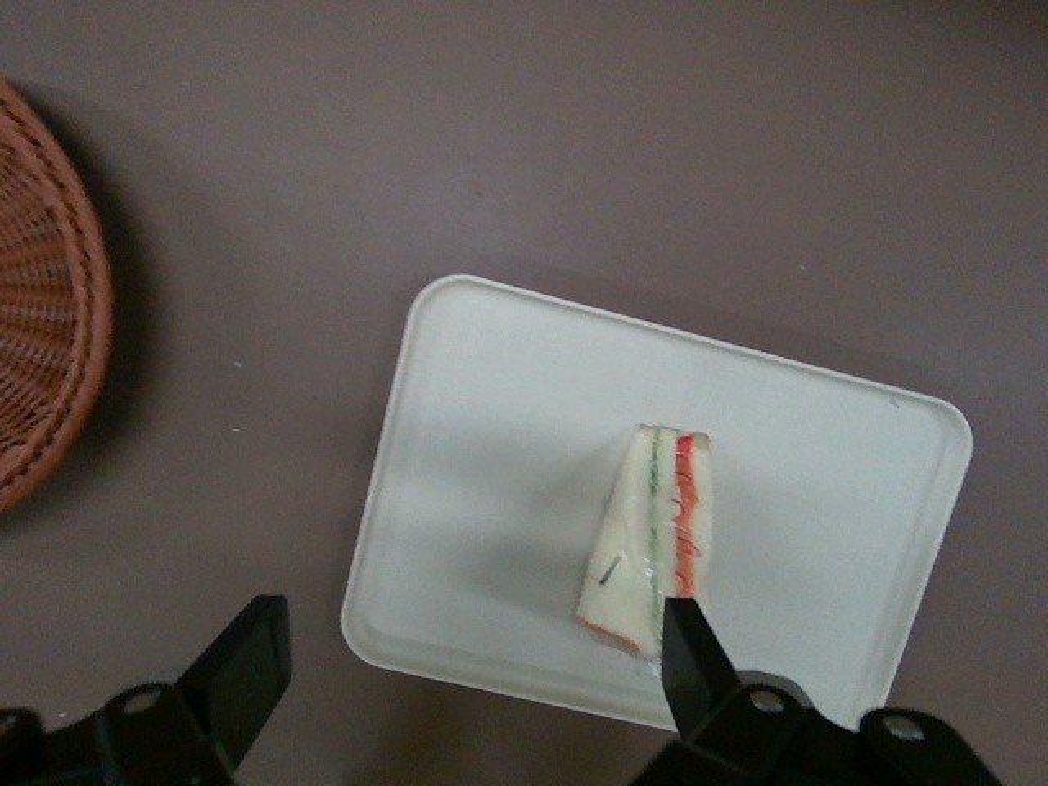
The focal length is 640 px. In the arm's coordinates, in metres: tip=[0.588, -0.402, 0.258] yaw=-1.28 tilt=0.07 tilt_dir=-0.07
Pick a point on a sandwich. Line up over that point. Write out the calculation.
Sandwich: at (650, 542)
Going straight down, the gripper lands at: (498, 443)
Error right in the image ≈ 0.089 m
Error up in the image ≈ -0.051 m
Image right, in the arm's axes = (cos(yaw), sin(yaw)) = (cos(-1.28), sin(-1.28)) = (0.287, -0.958)
Image up, in the arm's axes = (-sin(yaw), cos(yaw)) = (0.958, 0.287)
Move = error right · image right + error up · image up = 0.089 · (0.287, -0.958) + (-0.051) · (0.958, 0.287) = (-0.023, -0.100) m
Target = tip + move = (0.588, -0.402) + (-0.023, -0.100) = (0.565, -0.502) m
Distance to move = √((-0.023)² + (-0.100)²) = 0.103 m
Lined up already (within 0.02 m)? 0.103 ≥ 0.02, so no
